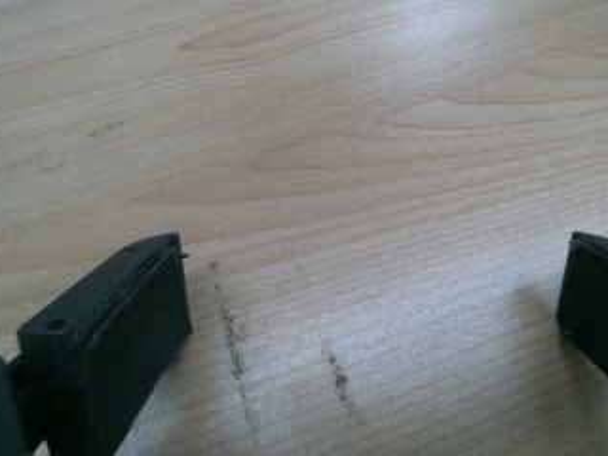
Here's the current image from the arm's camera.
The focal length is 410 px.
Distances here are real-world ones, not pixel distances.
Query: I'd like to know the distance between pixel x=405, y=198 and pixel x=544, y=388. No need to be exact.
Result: approx. 6 centimetres
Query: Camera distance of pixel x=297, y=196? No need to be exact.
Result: approx. 11 centimetres
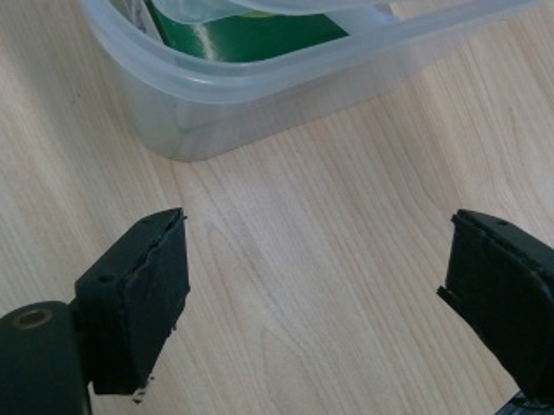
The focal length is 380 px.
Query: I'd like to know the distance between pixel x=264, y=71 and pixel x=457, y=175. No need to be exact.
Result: approx. 19 centimetres
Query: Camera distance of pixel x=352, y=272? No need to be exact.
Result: approx. 21 centimetres
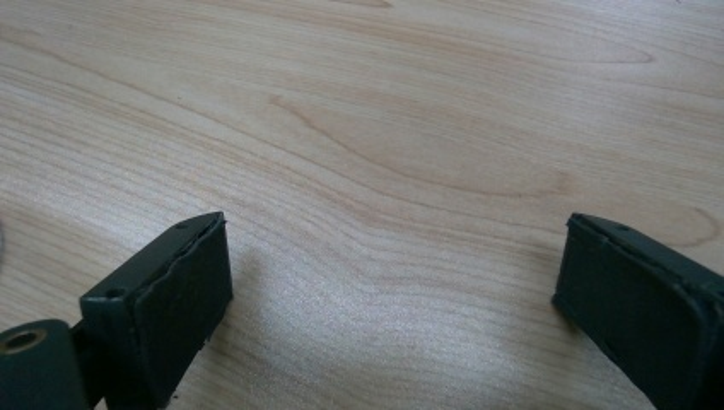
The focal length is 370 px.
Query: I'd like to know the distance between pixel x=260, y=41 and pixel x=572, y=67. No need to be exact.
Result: approx. 12 centimetres
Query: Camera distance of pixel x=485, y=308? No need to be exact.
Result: approx. 10 centimetres
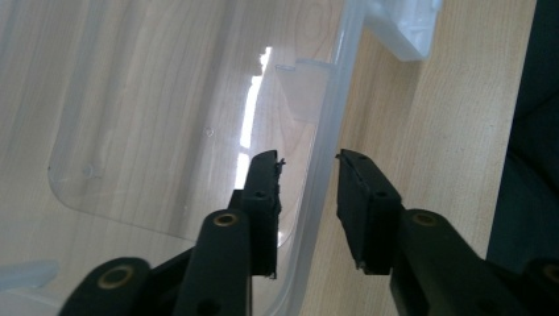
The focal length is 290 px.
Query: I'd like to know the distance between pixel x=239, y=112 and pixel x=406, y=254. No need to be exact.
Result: approx. 14 centimetres
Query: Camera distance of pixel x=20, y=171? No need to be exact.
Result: approx. 20 centimetres
